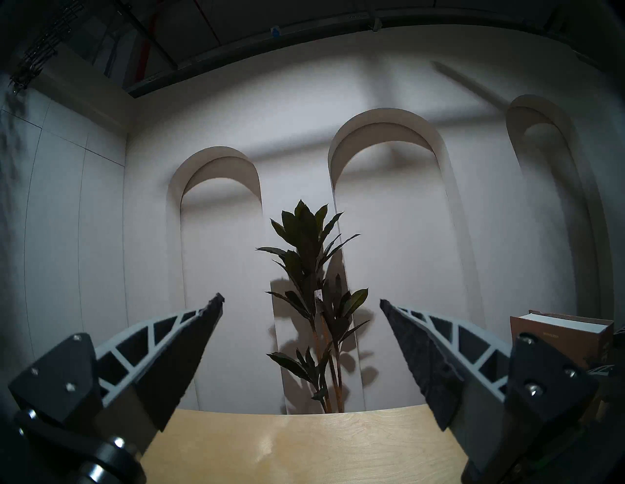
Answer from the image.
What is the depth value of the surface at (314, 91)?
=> 167.8cm
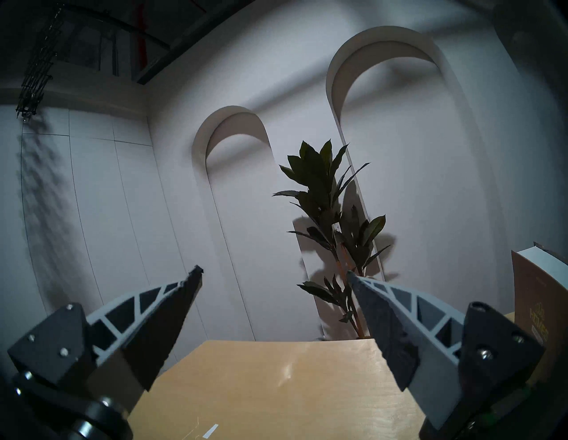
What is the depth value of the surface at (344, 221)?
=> 133.8cm
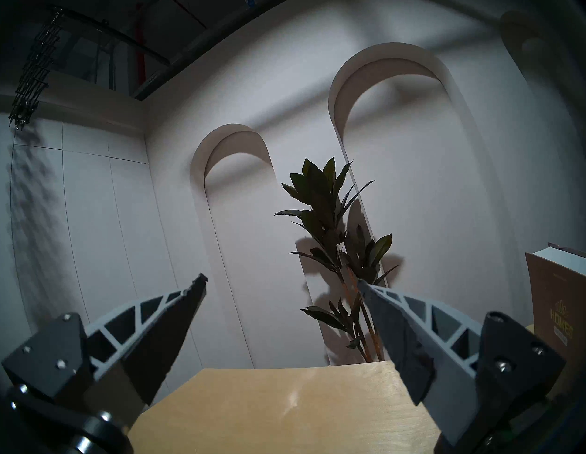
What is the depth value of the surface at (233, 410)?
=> 51.5cm
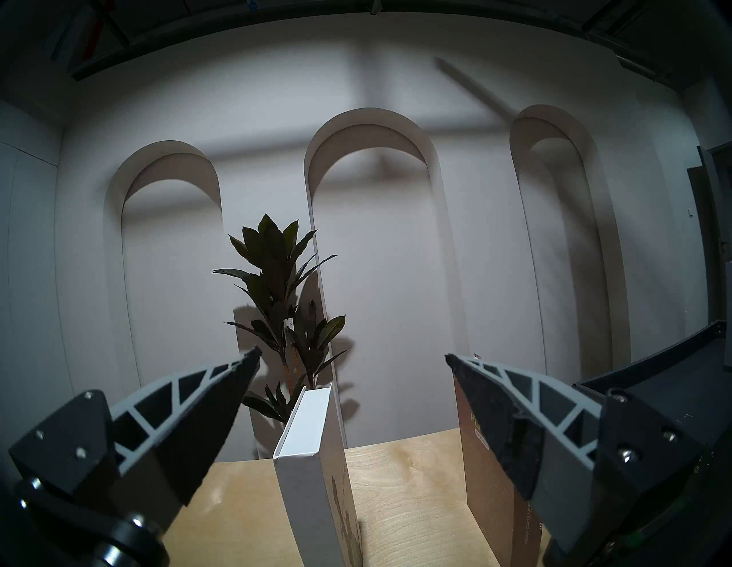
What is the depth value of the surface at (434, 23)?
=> 163.8cm
